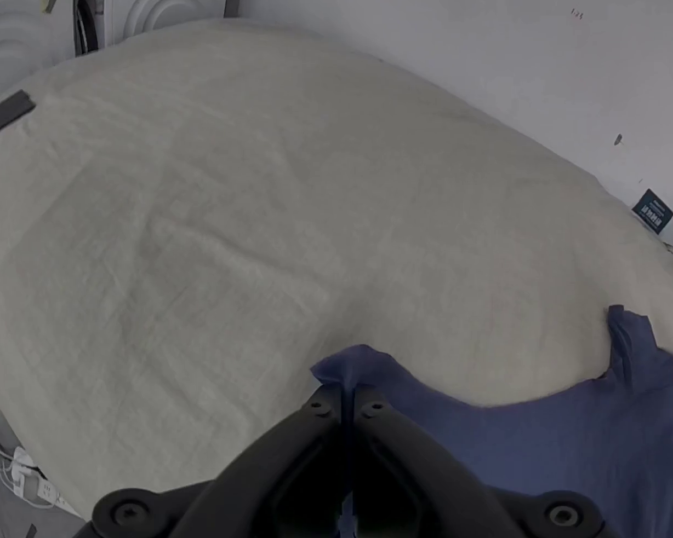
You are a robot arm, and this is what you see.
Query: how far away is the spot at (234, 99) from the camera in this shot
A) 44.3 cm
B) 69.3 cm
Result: A) 44.3 cm
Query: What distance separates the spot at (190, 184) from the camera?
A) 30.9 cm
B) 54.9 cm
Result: A) 30.9 cm
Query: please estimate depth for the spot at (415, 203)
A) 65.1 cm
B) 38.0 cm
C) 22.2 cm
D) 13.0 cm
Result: B) 38.0 cm
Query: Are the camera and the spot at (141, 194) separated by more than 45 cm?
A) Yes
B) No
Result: B) No
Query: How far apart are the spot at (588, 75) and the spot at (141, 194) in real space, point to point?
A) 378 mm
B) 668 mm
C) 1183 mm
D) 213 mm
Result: C) 1183 mm
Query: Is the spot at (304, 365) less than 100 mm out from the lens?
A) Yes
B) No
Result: B) No
